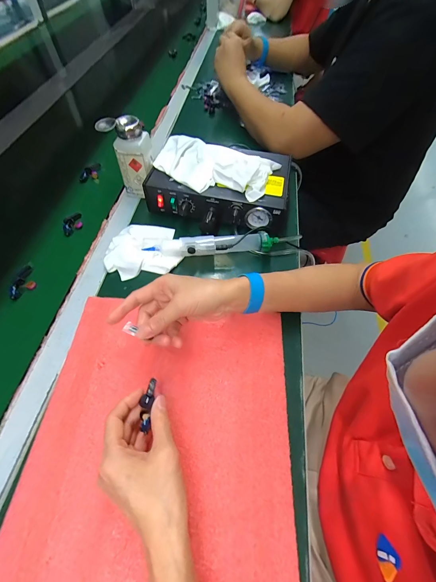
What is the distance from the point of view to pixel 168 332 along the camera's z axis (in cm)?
30.4

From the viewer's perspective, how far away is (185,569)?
193 millimetres

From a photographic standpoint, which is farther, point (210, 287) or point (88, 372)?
point (88, 372)

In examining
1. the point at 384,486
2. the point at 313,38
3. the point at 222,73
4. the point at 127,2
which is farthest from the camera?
the point at 127,2

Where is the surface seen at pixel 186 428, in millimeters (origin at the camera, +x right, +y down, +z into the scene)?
(-34, 150, 297)

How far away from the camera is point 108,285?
1.329ft

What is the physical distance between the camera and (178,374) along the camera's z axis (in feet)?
1.076

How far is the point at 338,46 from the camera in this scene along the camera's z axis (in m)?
0.782

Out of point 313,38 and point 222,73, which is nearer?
point 222,73

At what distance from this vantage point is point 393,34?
17.63 inches

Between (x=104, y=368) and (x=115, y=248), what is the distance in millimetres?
181

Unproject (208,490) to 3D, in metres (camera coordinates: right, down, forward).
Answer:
(-0.009, 0.196, 0.268)

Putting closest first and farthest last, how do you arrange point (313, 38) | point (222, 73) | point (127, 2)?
1. point (222, 73)
2. point (313, 38)
3. point (127, 2)

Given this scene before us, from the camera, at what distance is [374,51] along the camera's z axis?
0.485 m

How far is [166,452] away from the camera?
0.233 metres

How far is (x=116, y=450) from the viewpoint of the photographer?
22.5 centimetres

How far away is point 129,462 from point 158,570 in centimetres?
7.1

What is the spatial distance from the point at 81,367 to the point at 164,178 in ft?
1.028

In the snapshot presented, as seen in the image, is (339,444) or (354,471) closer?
(354,471)

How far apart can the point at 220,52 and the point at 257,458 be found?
75.4cm

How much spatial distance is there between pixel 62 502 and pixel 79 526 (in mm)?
28

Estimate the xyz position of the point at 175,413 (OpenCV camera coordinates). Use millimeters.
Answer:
(-48, 138, 306)

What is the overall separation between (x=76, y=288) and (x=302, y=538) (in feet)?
1.308
